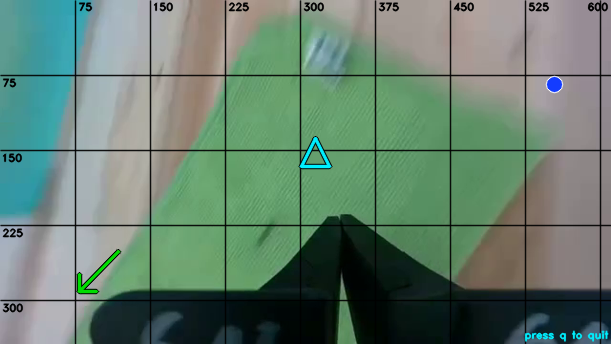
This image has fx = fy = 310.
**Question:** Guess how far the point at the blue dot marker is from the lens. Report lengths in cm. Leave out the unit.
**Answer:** 13.0

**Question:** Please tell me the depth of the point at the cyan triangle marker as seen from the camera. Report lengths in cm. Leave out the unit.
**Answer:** 16.5

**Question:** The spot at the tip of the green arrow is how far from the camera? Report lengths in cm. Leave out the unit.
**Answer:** 21.5

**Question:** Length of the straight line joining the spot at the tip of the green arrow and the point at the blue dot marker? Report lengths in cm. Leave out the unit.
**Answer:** 30.3

